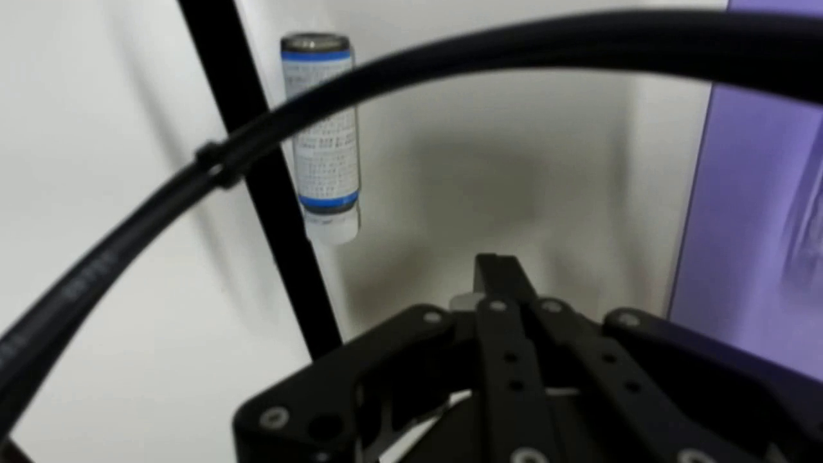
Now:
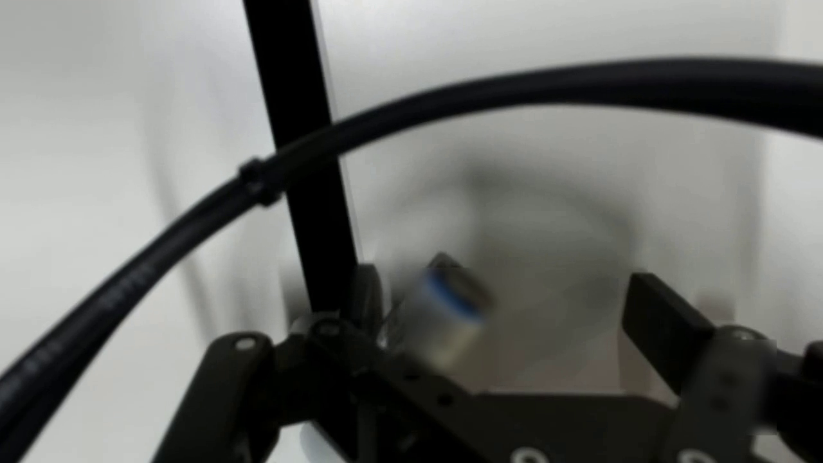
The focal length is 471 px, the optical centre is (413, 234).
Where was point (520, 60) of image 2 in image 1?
out of view
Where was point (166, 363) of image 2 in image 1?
[115, 211]
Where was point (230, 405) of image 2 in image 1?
on the gripper
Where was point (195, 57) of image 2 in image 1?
out of view
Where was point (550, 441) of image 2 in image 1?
on the gripper
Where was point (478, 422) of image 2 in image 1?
on the gripper
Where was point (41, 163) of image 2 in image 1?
out of view
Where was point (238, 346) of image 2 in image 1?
on the gripper
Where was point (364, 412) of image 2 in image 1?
on the gripper
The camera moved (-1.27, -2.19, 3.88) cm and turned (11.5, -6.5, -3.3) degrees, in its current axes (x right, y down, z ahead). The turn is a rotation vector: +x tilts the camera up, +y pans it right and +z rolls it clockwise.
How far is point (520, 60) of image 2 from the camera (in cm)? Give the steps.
Same point in image 1: out of view, so can't triangulate
Estimated depth ≈ 14.3 cm
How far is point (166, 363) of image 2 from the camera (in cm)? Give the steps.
Same point in image 1: (115, 211)
Lens distortion: small
Corrected for the turn = (115, 211) rotated by (-11.5, 6.5, 3.3) degrees = (183, 290)
Parallax in y = 290 − 363 = -73 px
Pixels from centre = 290 − 234 = 56 px
Depth = (focal length × move down − pixels from centre × move ahead) ÷ parallax = (471 × (-2.19) − 56 × 3.88) ÷ (-73) = (-1031.49 − 217.28) ÷ (-73) = -1248.77 ÷ (-73) = 17.1 cm
